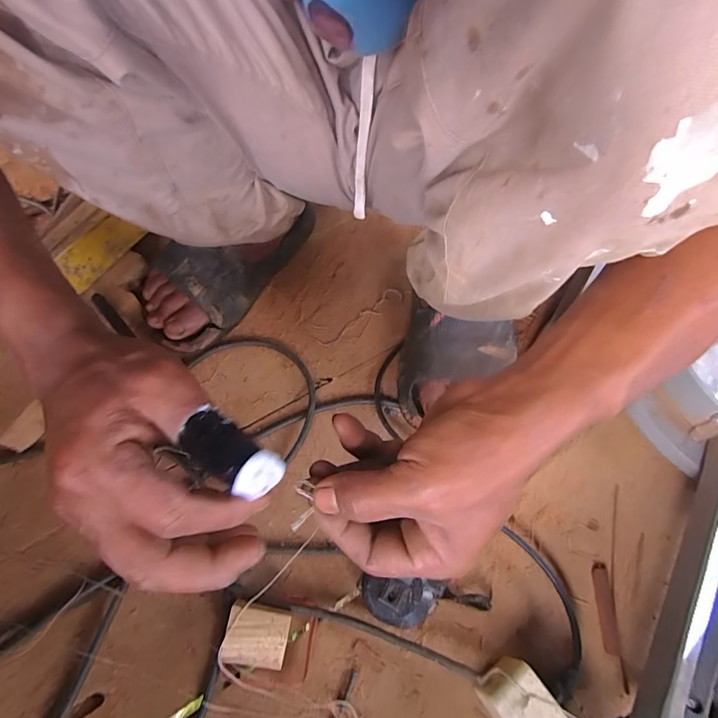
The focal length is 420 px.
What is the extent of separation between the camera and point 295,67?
26.8 cm

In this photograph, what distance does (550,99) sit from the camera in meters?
0.12

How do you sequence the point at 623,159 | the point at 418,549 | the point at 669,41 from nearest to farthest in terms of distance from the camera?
the point at 669,41, the point at 623,159, the point at 418,549

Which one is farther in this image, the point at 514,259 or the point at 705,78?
the point at 514,259

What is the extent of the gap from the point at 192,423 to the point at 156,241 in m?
0.46

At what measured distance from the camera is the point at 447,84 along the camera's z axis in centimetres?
13.5

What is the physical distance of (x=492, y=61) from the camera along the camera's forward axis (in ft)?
0.40

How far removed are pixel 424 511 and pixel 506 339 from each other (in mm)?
298

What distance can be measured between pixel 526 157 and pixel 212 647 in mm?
421

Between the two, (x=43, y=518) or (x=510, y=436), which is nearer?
(x=510, y=436)

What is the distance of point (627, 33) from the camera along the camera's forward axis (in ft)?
0.33

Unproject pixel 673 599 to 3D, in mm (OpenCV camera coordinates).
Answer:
(249, 190, 336)

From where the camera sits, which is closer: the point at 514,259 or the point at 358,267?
the point at 514,259

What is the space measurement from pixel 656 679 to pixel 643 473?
0.19 m

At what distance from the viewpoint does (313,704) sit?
1.110 feet

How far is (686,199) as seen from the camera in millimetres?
127

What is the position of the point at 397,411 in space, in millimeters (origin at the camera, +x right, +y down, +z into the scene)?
(42, 57, 461)

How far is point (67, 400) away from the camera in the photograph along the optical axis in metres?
0.19

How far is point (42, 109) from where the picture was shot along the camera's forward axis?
0.22 metres

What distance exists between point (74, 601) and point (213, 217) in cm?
34.9

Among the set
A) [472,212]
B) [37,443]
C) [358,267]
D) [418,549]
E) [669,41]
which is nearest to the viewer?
[669,41]

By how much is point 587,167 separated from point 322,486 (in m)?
0.18

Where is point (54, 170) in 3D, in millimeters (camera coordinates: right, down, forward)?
(-180, -112, 251)
